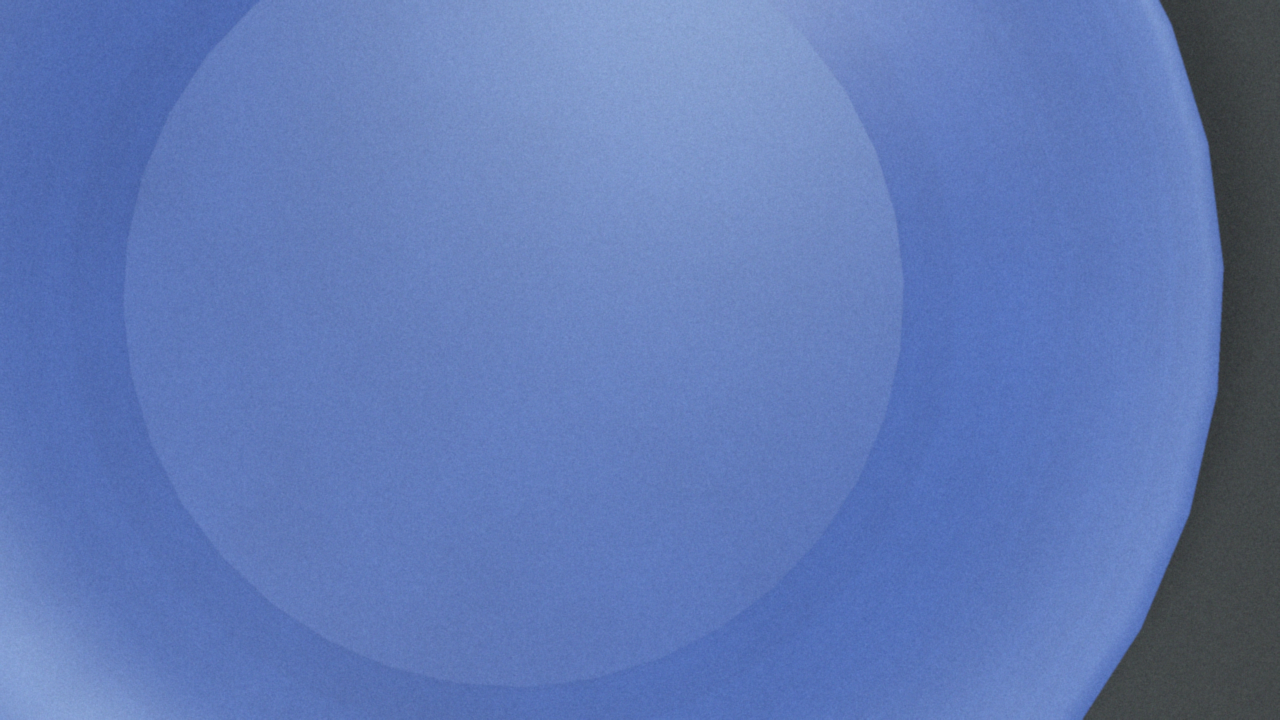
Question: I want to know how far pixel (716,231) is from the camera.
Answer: It's 13.9 inches away.

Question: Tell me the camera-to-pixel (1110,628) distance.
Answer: It's about 13.3 inches away.

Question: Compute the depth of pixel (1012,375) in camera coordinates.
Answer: The depth is 13.7 inches.

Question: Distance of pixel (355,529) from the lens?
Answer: Roughly 13.9 inches from the viewpoint.

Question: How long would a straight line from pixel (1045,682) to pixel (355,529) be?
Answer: Straight line: 4.1 inches.

